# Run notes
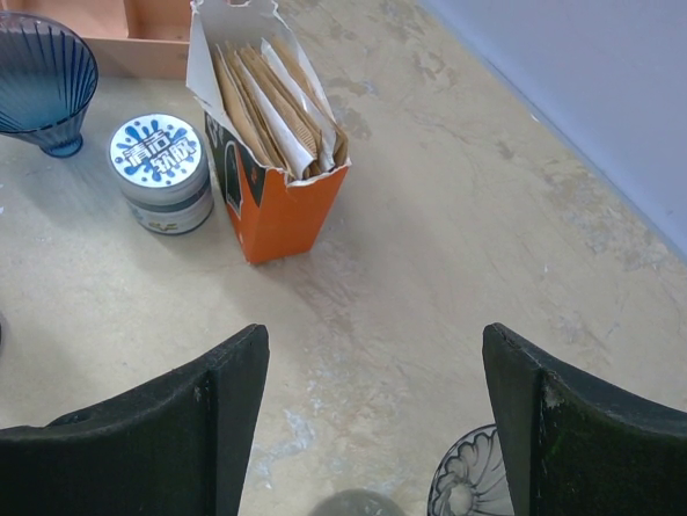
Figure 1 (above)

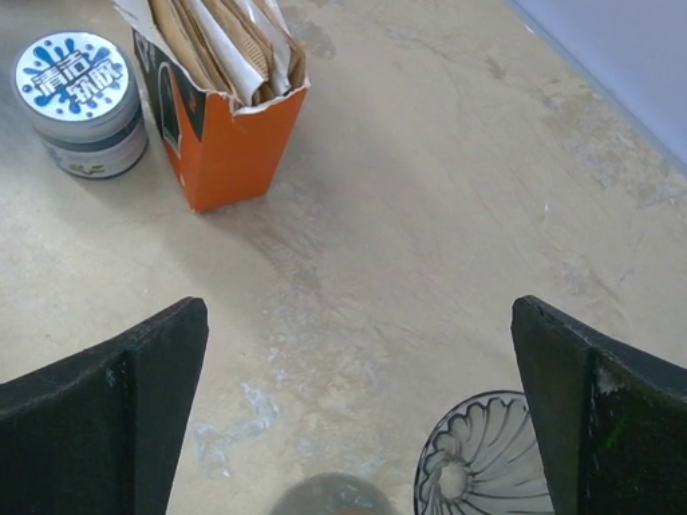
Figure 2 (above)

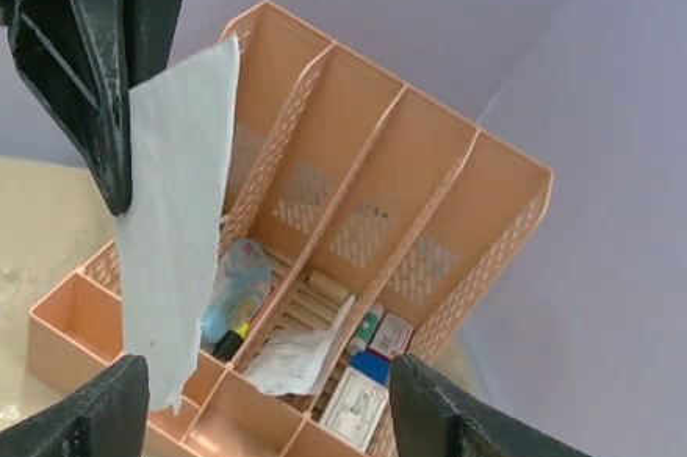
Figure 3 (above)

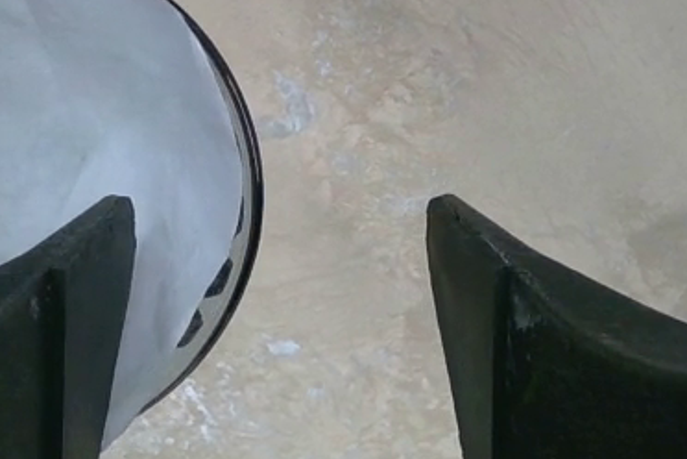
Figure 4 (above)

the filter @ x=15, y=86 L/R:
Left.
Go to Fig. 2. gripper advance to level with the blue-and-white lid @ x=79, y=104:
17 cm.
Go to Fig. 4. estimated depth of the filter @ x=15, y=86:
14 cm.
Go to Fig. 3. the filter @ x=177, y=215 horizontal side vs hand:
Left.
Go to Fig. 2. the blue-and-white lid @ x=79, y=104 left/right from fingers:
Left: 16 cm.
